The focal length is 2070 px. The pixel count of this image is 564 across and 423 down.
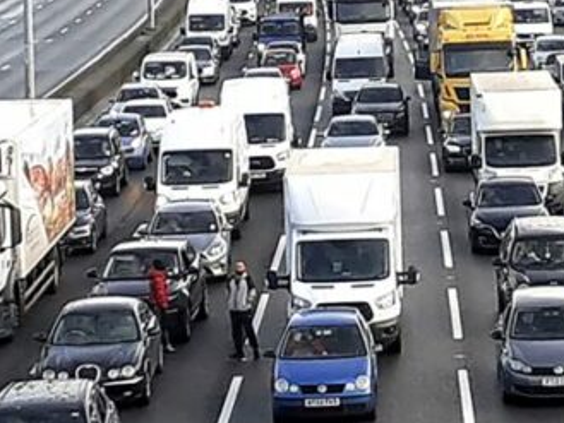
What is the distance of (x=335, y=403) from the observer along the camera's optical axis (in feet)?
92.5

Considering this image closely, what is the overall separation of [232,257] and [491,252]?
5252mm

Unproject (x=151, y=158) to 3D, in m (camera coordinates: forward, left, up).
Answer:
(55.60, 3.47, 1.42)

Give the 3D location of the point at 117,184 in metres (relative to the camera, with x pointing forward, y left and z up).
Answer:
(50.96, 4.02, 0.67)

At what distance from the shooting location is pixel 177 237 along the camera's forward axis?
39.1 m

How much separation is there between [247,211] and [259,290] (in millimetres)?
8412

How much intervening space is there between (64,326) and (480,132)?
1723 centimetres

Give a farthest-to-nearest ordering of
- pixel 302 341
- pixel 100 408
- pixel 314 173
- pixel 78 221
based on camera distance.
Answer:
pixel 78 221 > pixel 314 173 > pixel 302 341 > pixel 100 408

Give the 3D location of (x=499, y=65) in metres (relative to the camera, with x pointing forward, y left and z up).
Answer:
(57.95, -6.11, 4.10)

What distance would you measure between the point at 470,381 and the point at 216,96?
3917cm

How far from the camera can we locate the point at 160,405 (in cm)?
3019

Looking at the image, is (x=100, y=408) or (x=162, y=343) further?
(x=162, y=343)

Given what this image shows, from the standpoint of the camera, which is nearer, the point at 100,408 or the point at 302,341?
the point at 100,408

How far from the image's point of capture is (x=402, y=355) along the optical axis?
108ft

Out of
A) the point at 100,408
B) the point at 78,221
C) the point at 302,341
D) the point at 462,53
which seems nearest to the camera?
the point at 100,408

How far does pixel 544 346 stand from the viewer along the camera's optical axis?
1147 inches

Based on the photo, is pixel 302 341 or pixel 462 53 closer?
pixel 302 341

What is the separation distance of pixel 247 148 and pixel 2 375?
670 inches

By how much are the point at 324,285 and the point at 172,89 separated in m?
31.5

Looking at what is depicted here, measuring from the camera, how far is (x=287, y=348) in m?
28.9

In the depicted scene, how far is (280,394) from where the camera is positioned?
28287mm

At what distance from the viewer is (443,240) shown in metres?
43.2

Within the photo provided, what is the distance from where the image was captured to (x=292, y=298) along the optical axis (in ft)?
110
